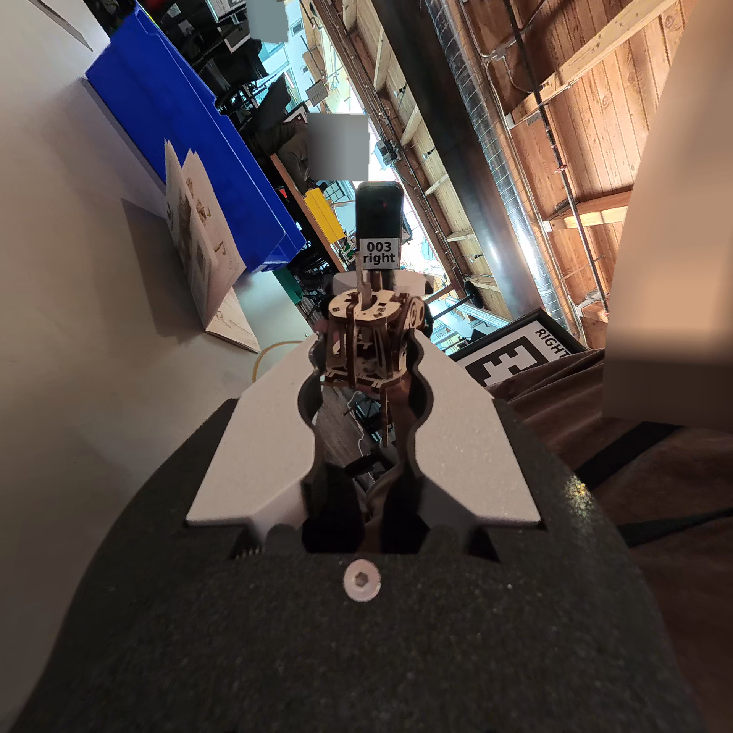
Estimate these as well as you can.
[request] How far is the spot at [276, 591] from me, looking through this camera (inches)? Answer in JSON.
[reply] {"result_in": 1.9}
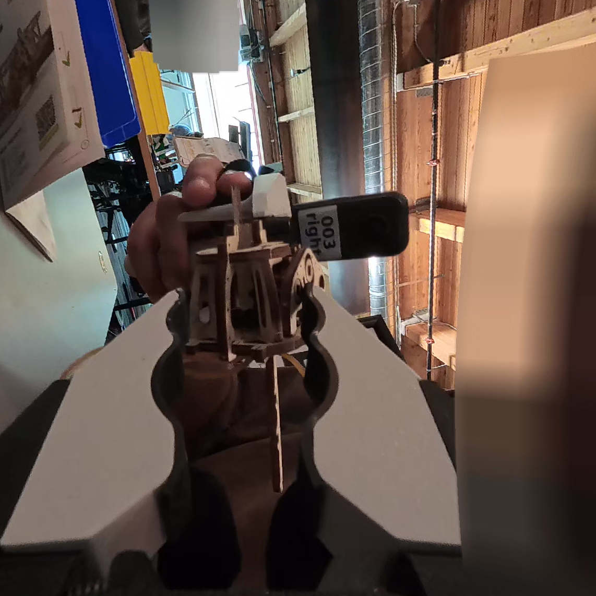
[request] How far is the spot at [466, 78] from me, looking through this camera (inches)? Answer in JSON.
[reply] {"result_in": 153.8}
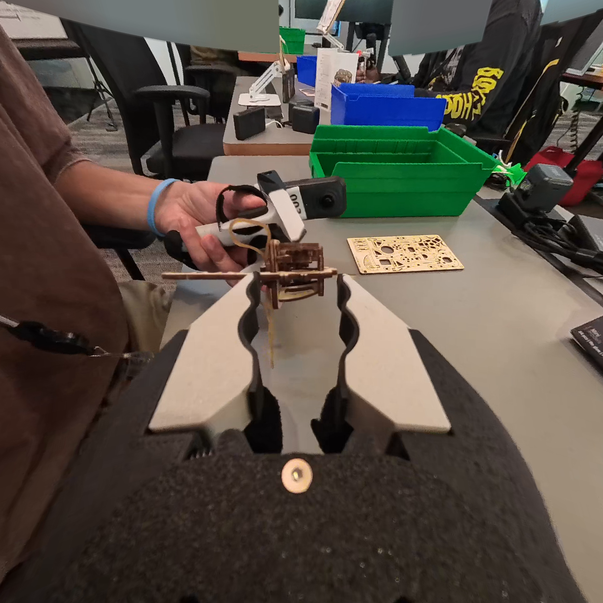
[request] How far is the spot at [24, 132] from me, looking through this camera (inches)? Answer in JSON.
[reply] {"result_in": 10.0}
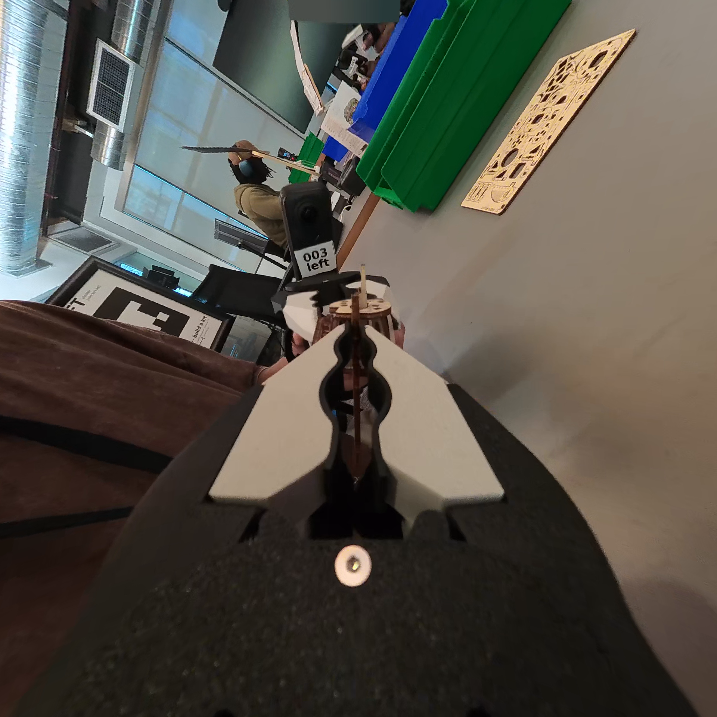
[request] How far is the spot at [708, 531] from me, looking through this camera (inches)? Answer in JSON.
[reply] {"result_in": 4.9}
